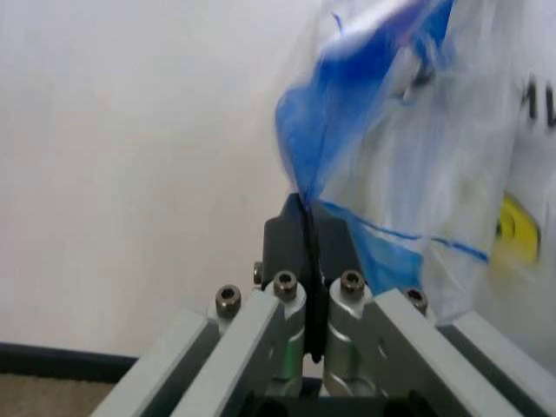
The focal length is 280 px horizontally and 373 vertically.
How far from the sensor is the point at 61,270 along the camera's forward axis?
0.43 metres

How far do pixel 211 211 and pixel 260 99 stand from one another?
14.0cm

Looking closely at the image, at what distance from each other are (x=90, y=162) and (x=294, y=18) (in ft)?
0.97

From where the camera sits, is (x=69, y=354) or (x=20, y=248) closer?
(x=20, y=248)

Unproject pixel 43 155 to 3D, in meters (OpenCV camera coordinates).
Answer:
(-0.302, -0.054, 0.362)

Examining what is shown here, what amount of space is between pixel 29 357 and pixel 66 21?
0.44m

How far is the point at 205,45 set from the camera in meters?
0.33

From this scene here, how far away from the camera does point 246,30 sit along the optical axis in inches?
12.78

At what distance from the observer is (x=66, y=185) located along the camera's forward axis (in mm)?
380

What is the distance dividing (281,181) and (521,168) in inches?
10.99

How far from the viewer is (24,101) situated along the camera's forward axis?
337mm

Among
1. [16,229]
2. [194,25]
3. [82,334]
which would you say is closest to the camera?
[194,25]

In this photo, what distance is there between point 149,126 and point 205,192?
9.5 cm

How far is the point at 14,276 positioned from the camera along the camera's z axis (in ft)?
1.41

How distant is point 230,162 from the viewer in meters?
0.38

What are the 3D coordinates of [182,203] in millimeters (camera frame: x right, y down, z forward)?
(-134, -7, 401)

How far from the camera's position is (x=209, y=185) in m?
0.39

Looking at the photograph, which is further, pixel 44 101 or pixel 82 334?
pixel 82 334

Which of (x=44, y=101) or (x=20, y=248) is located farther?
(x=20, y=248)

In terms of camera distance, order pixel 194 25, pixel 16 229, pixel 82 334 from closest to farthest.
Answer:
1. pixel 194 25
2. pixel 16 229
3. pixel 82 334

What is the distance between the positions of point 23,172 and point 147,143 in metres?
0.17

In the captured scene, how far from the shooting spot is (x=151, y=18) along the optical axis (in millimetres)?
314

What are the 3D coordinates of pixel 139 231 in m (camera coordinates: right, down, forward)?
(-0.201, 0.024, 0.413)
